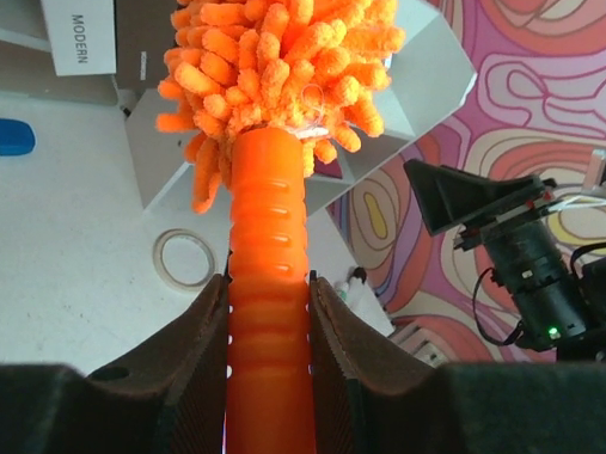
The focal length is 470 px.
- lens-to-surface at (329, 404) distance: 8.9 cm
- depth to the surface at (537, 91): 70.5 cm
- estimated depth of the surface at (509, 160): 74.9 cm
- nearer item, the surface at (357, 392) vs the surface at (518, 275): the surface at (357, 392)
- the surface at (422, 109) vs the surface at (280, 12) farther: the surface at (422, 109)
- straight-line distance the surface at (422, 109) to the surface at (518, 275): 33.8 cm
